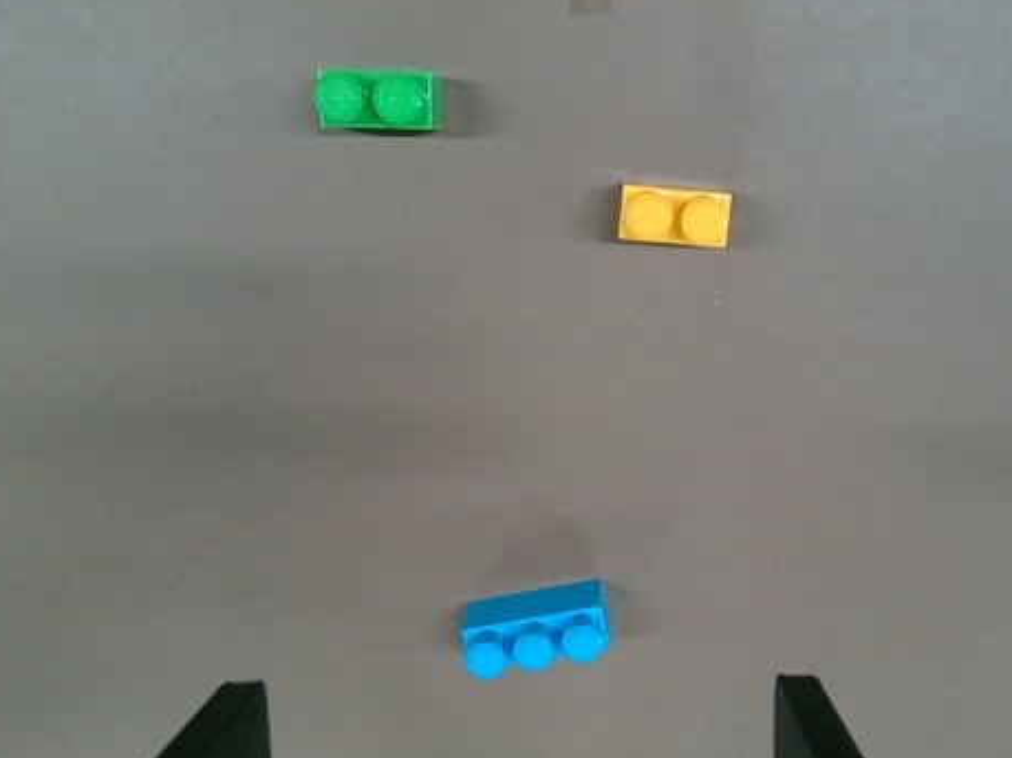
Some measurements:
### Were the blue brick at (532,626) and the green two-stud brick at (356,98) swapped, would the camera then see the green two-stud brick at (356,98) to the right or left of the blue brick at (532,626)?
Right

### If this picture were rotated 90 degrees counterclockwise, which of the green two-stud brick at (356,98) or the small yellow-orange two-stud plastic block at (658,217) would be further left?
The green two-stud brick

### Which has less clearance from the photo's top edge, the green two-stud brick at (356,98) or the blue brick at (532,626)?
The green two-stud brick

### To drag the blue brick at (532,626) away from the green two-stud brick at (356,98), should I pull it leftward in the picture?
No

